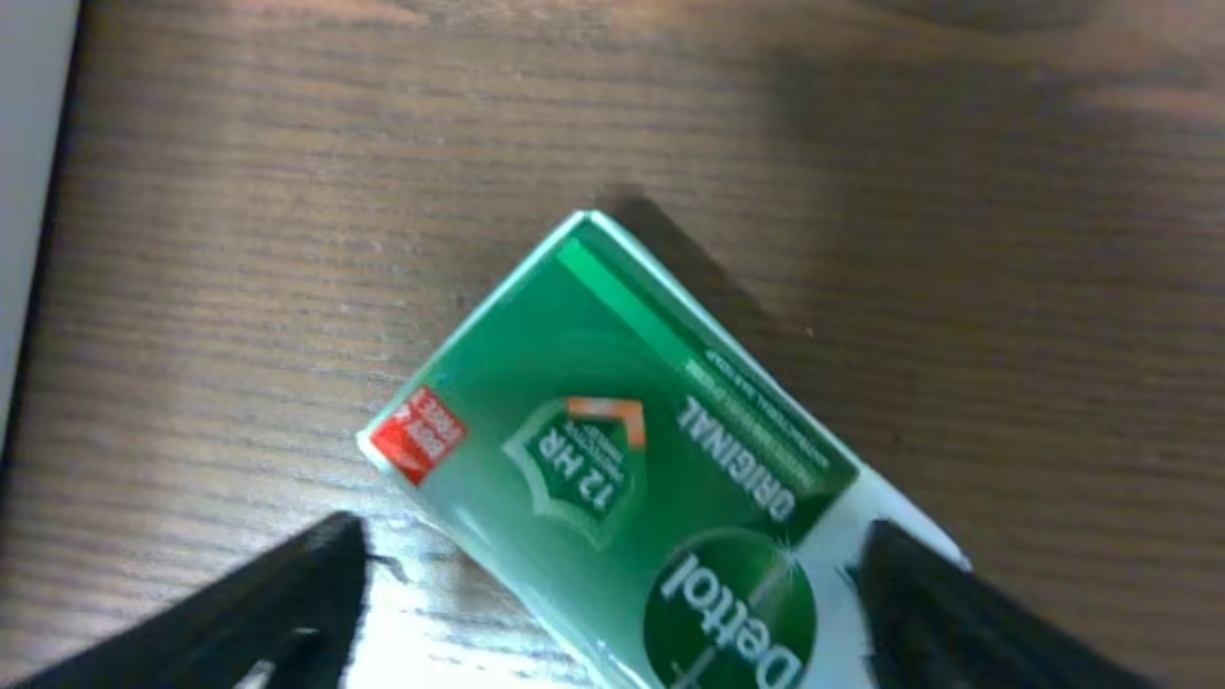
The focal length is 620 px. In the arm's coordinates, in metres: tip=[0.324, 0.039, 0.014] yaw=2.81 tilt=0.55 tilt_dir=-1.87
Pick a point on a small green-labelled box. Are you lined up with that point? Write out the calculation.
Small green-labelled box: at (594, 439)
Going straight down, the gripper lands at: (605, 569)
Error right in the picture ≈ -0.001 m
Error up in the picture ≈ 0.020 m
Picture right, in the arm's axes = (cos(yaw), sin(yaw)) = (cos(2.81), sin(2.81)) = (-0.946, 0.326)
Picture up, in the arm's axes = (-sin(yaw), cos(yaw)) = (-0.326, -0.946)
Move = error right * picture right + error up * picture up = -0.001 * (-0.946, 0.326) + 0.020 * (-0.326, -0.946) = (-0.006, -0.019) m
Goal = tip + move = (0.324, 0.039) + (-0.006, -0.019) = (0.318, 0.020) m
Length of the move = sqrt((-0.006)^2 + (-0.019)^2) = 0.01992 m
Lined up (within 0.02 m)? 0.01992 < 0.02, so yes
